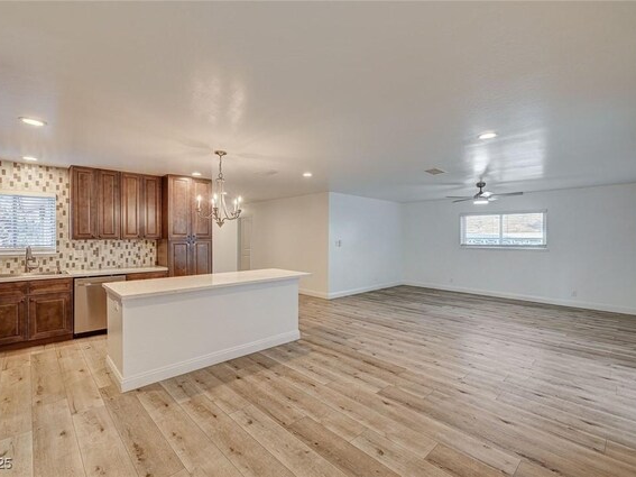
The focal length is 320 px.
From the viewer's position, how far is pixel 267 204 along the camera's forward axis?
27.7 ft

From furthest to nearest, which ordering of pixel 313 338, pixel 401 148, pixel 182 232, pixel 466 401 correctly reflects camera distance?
pixel 182 232 > pixel 313 338 > pixel 401 148 > pixel 466 401

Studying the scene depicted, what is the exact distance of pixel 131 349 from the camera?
114 inches

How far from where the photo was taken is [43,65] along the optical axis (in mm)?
1864

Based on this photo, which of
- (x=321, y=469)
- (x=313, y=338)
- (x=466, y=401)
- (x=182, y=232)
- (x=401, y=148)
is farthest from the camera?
(x=182, y=232)

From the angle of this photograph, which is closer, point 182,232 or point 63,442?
point 63,442

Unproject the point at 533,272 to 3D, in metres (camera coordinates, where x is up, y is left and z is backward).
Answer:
(-0.73, -4.69, -7.08)

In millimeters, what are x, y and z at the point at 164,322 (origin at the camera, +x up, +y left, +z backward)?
(-839, 1540, -3103)

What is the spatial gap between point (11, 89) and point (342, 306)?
5482 millimetres

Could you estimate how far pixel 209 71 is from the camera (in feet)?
6.40

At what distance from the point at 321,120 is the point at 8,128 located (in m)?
2.95

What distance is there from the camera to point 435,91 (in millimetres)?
2265

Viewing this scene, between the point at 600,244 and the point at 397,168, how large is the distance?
4670 millimetres

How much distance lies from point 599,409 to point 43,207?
6.80m

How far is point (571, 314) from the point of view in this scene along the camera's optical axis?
19.5ft

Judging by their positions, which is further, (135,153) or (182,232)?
(182,232)

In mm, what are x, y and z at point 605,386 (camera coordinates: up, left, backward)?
(-1424, -2755, -3144)

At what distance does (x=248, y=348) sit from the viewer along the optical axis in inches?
149

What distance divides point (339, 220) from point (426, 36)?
562cm

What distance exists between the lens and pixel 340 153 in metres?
3.88

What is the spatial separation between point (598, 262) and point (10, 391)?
900cm

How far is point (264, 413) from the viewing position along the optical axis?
8.32ft
